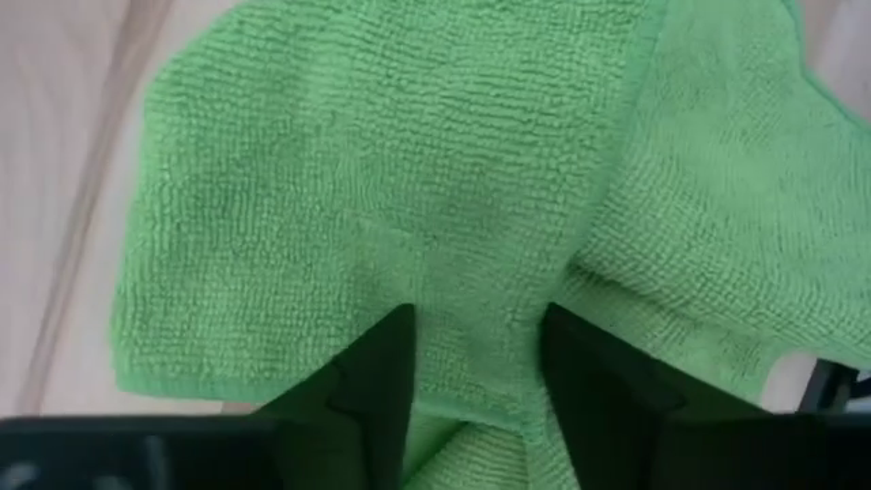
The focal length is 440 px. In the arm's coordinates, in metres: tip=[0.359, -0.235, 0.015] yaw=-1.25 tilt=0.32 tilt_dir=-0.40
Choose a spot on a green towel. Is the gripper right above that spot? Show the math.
Green towel: pixel (468, 272)
Where the gripper would land: (479, 325)
Error right in the image ~ -0.007 m
Error up in the image ~ 0.015 m
Image right, in the arm's axes = (cos(yaw), sin(yaw)) = (cos(-1.25), sin(-1.25)) = (0.315, -0.949)
Image up, in the arm's axes = (-sin(yaw), cos(yaw)) = (0.949, 0.315)
Move = error right * image right + error up * image up = -0.007 * (0.315, -0.949) + 0.015 * (0.949, 0.315) = (0.012, 0.011) m
Target = tip + move = (0.359, -0.235) + (0.012, 0.011) = (0.371, -0.224) m
Length of the move = sqrt(0.012**2 + 0.011**2) = 0.016 m
Lined up (within 0.02 m)? 0.016 < 0.02, so yes
